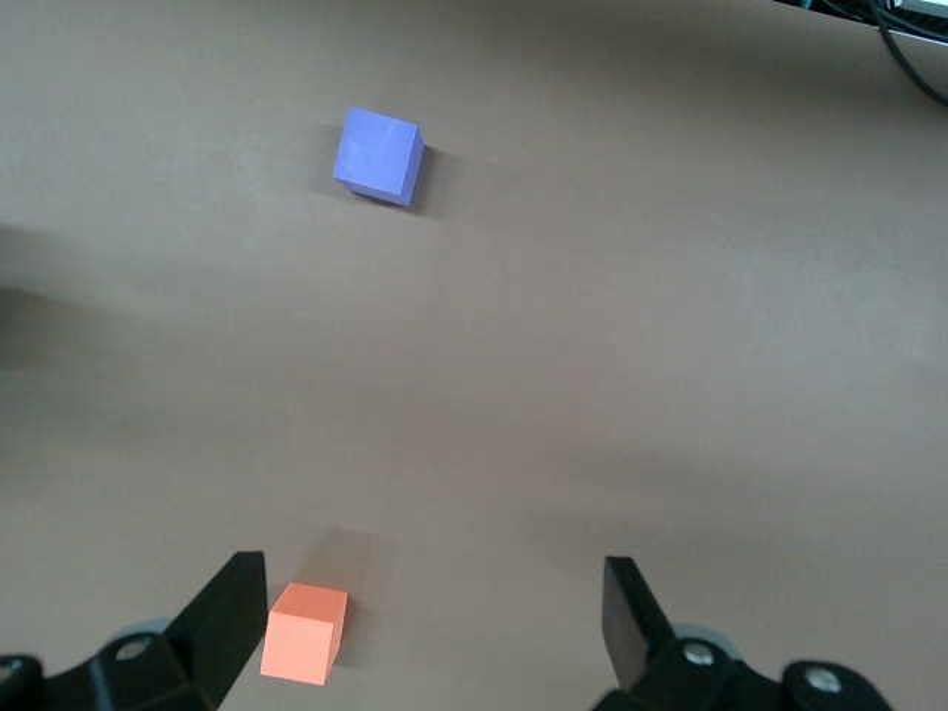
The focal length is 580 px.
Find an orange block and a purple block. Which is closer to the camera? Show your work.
Orange block: pixel (304, 634), depth: about 52.6 cm
Purple block: pixel (378, 154), depth: about 47.7 cm
Depths: 47.7 < 52.6
Answer: purple block
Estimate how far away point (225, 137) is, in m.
0.533
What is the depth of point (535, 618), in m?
0.584
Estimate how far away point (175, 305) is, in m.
0.550
